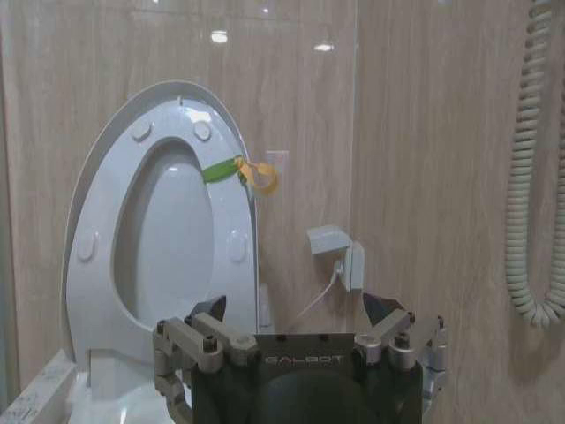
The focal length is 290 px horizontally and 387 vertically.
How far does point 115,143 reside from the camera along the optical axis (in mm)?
597

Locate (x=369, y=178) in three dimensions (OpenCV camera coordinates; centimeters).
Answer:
(23.2, -7.6, 78.8)

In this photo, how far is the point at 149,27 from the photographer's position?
2.819 feet

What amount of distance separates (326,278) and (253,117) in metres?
0.46

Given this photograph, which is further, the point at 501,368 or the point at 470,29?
the point at 470,29

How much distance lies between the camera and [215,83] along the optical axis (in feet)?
2.91

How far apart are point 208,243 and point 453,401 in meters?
0.51

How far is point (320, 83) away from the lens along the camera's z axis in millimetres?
919

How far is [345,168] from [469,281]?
0.57 meters

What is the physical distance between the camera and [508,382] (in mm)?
335

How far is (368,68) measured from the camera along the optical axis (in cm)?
80.2

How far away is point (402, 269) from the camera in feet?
1.96

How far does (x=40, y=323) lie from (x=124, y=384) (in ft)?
1.64

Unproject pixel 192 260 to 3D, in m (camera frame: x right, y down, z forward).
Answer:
(-0.208, 0.075, 0.632)

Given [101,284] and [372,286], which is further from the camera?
[372,286]

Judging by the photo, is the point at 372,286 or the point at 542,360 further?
the point at 372,286

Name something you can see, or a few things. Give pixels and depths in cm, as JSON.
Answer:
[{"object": "lid", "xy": [107, 168], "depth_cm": 58.3}]

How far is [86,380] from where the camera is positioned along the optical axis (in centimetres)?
56.5
